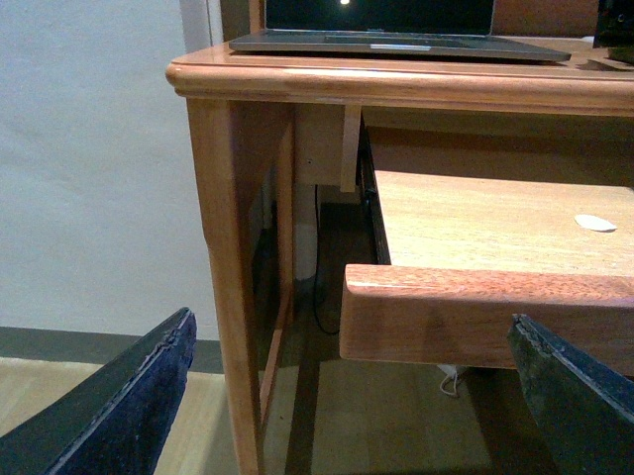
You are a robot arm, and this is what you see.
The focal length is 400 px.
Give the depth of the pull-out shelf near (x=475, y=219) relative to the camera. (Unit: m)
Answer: around 0.267 metres
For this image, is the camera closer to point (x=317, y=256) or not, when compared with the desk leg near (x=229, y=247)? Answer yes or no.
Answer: no
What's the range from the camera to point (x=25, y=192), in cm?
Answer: around 68.0 centimetres
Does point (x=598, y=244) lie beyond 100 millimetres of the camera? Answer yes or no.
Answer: yes
